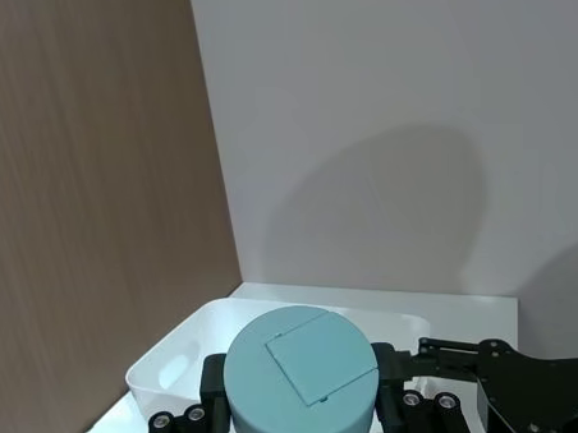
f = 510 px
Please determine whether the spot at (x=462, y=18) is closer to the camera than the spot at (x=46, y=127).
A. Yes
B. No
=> B
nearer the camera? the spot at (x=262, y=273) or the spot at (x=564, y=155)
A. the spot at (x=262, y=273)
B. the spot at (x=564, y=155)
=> B
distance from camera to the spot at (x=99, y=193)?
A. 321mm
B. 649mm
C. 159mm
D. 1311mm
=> B
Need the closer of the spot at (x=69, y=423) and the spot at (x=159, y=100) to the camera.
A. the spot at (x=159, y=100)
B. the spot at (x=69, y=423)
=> B
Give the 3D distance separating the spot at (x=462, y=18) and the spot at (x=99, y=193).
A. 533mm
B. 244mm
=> A
